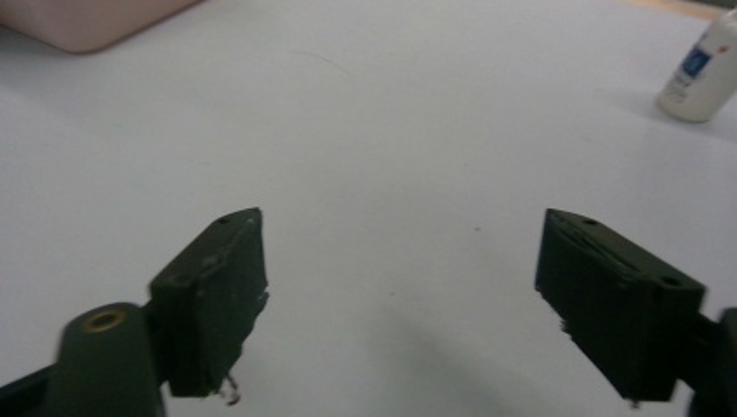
<question>Would the surface at (537,119) be more than 9.5 cm from the camera in this shot?</question>
<answer>Yes.</answer>
<question>depth of the surface at (28,158) relative to the surface at (579,384), how much more
Measure in cm.</question>
<answer>Depth difference is 6.0 cm.</answer>
<question>Is the surface at (400,98) or is the surface at (348,23) the farther one from the camera?</question>
<answer>Farther: the surface at (348,23)</answer>
<question>Which one is deeper in the image, the surface at (199,391) or the surface at (225,193)?</question>
<answer>The surface at (225,193) is deeper.</answer>
<question>how far is the surface at (28,158) from the surface at (199,391) in real life
Measure in cm.</question>
<answer>Estimated: 19.5 cm.</answer>
